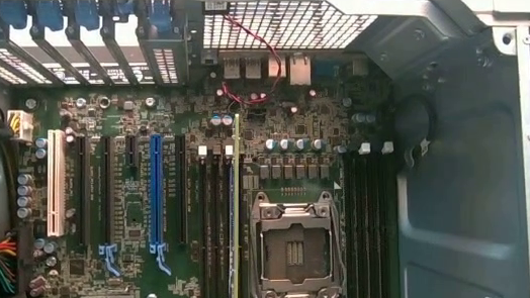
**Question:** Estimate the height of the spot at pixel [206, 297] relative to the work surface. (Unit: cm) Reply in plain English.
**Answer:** The spot at pixel [206, 297] is 0.0 cm above the work surface.

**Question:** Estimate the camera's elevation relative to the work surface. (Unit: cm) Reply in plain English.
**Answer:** The camera is 33.8 cm above the work surface.

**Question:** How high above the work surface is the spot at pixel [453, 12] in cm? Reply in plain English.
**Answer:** Relative to the work surface, the height of the spot at pixel [453, 12] is 14.7 cm.

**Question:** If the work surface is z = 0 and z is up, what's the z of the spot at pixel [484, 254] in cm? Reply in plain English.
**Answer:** The spot at pixel [484, 254] is 10.1 cm above the work surface.

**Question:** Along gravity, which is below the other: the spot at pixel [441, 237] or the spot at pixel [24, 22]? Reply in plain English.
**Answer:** Of the spot at pixel [441, 237] and the spot at pixel [24, 22], the spot at pixel [441, 237] is lower.

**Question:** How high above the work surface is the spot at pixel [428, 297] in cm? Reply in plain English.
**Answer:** The spot at pixel [428, 297] is 3.6 cm above the work surface.

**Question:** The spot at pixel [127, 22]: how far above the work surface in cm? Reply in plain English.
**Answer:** The spot at pixel [127, 22] is 11.6 cm above the work surface.

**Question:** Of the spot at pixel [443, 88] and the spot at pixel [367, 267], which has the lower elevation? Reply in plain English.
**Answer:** The one that's lower is the spot at pixel [367, 267].

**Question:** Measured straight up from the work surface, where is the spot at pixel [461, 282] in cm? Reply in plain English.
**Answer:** Relative to the work surface, the height of the spot at pixel [461, 282] is 7.7 cm.

